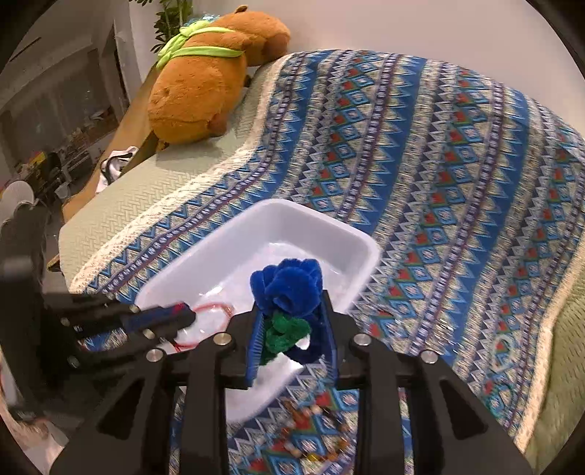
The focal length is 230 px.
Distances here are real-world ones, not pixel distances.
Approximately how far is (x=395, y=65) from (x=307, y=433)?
567 mm

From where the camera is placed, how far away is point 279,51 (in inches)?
16.60

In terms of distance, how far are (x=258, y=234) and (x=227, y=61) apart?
1.306 ft

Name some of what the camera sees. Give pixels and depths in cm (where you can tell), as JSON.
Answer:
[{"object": "dark beaded bracelet", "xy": [315, 432]}, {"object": "brown plush toy", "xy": [204, 79], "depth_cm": 35.1}, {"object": "white plastic tray", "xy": [351, 241], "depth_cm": 30.5}]

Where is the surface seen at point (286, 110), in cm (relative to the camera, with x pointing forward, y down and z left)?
(43.7, -27.7, 1.2)

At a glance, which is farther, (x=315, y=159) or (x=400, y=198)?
(x=315, y=159)

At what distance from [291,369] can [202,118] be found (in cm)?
45.6

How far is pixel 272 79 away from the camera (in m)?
0.439

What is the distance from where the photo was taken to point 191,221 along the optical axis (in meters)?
0.390

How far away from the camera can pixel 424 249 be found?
1.076ft

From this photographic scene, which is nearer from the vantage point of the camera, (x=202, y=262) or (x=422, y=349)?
(x=422, y=349)

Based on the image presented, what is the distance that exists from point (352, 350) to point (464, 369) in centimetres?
27.7

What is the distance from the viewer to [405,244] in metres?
0.343

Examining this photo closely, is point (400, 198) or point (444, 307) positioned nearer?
point (444, 307)

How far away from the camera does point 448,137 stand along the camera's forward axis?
0.884ft

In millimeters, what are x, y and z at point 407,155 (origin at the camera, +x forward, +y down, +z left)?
(322, -137, -190)

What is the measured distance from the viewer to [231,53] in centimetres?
36.1

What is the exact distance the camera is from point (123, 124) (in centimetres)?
72.0
